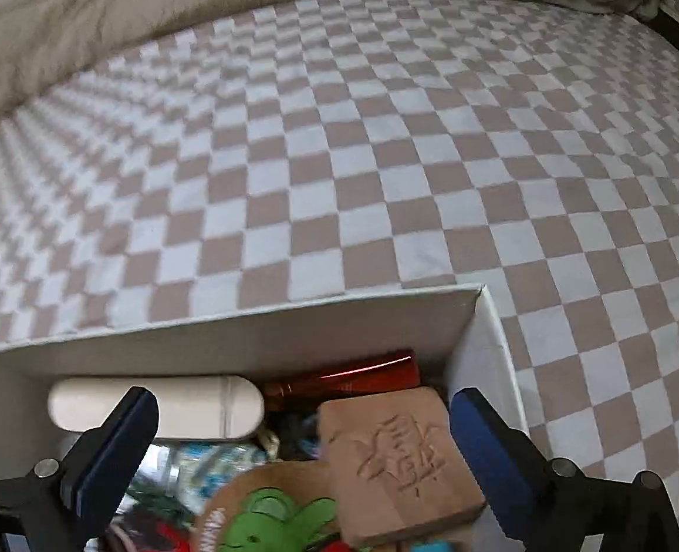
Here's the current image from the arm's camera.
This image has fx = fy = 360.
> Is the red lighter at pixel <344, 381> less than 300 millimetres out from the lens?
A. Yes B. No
A
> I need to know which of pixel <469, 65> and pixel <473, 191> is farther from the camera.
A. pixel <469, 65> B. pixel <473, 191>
A
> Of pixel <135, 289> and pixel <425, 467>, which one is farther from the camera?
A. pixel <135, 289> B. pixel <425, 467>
A
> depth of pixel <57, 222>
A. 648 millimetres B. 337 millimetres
B
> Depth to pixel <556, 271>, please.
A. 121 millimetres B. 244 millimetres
B
